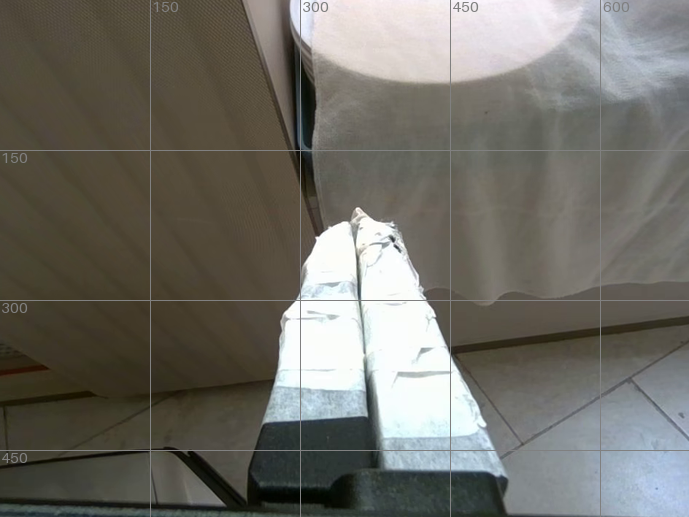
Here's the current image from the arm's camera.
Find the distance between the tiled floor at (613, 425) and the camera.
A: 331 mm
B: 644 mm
B

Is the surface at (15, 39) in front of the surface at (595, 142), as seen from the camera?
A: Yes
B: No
A

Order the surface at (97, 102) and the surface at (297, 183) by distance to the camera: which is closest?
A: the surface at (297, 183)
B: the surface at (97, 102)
B

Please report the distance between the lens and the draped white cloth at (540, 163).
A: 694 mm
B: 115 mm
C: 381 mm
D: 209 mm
C

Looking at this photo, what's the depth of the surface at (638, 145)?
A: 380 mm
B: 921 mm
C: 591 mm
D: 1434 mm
A

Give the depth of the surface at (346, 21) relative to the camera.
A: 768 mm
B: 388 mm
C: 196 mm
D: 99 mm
B

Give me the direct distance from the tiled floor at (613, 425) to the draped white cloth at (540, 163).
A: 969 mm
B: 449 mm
B

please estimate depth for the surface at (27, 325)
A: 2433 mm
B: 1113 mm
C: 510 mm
C

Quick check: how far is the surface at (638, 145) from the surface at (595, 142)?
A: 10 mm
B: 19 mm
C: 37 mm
C

